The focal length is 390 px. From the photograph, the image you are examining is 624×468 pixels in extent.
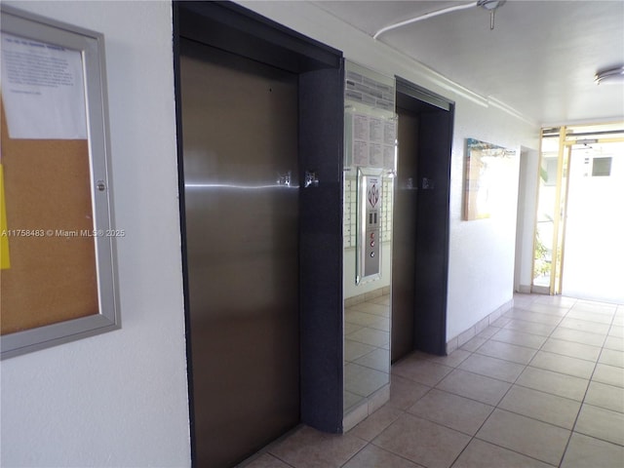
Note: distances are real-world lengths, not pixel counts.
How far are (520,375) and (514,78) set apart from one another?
7.85 feet

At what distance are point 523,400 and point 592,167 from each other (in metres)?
4.79

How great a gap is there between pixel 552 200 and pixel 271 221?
5.33m

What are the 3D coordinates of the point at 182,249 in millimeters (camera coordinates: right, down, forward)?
(-473, 55, 1428)

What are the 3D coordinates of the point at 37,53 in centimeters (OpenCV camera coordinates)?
(-71, -47, 101)

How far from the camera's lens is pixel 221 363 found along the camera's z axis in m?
1.94

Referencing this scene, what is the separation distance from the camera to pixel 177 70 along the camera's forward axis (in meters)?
1.36

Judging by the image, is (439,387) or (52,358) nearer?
(52,358)

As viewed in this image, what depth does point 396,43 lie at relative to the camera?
7.88 ft

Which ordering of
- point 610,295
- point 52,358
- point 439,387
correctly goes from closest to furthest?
1. point 52,358
2. point 439,387
3. point 610,295

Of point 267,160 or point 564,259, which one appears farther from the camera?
point 564,259

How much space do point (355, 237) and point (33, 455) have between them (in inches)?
66.2

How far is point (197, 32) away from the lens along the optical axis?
1.59 meters

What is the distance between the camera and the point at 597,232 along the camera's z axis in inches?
259

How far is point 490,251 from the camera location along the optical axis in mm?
4168

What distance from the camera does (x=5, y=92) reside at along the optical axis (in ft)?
3.17

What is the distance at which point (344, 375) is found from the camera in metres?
2.26

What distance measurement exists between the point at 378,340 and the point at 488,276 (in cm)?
221

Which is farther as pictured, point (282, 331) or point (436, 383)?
point (436, 383)

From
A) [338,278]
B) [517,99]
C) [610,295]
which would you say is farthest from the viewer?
[610,295]

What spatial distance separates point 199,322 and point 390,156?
1.52 m

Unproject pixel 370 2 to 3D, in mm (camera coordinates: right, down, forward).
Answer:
(279, -1113, 1873)

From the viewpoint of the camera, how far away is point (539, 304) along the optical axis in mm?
5137
